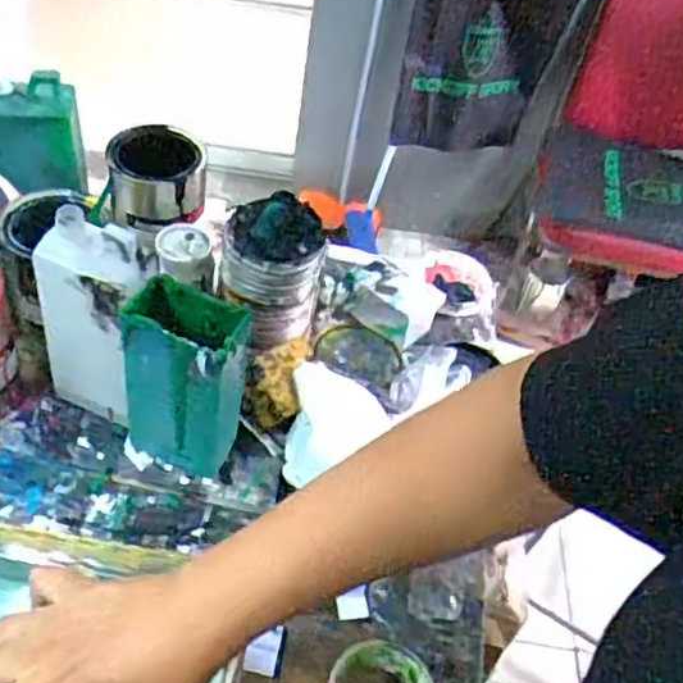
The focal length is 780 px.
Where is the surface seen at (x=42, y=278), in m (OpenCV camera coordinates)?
(-0.262, -0.055, 0.660)

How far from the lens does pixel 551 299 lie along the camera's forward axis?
219.6 cm

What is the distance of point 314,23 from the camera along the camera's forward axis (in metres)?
2.20

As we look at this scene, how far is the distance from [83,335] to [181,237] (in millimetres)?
176

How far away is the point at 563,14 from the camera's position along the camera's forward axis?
182.8 centimetres

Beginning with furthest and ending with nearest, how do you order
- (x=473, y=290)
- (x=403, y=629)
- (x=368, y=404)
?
(x=473, y=290)
(x=368, y=404)
(x=403, y=629)

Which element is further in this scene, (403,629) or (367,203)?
(367,203)

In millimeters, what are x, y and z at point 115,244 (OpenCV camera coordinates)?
(-187, -80, 627)

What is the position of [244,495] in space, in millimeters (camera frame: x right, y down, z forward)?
(-93, 145, 725)

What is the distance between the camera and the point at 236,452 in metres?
0.73

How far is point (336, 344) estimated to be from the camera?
881 mm

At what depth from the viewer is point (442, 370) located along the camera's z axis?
0.84 meters

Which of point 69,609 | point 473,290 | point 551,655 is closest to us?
point 69,609

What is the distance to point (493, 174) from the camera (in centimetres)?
235.8

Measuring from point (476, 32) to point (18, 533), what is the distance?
1.57 m

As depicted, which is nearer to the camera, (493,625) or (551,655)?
(493,625)

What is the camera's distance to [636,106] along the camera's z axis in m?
1.61

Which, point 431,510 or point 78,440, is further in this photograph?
point 78,440

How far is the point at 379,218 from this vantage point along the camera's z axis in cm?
242.3

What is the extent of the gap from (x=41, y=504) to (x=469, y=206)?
6.703ft

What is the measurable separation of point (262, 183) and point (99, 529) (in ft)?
6.92

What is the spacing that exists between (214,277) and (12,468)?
0.30 m

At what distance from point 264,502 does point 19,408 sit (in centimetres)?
25.8
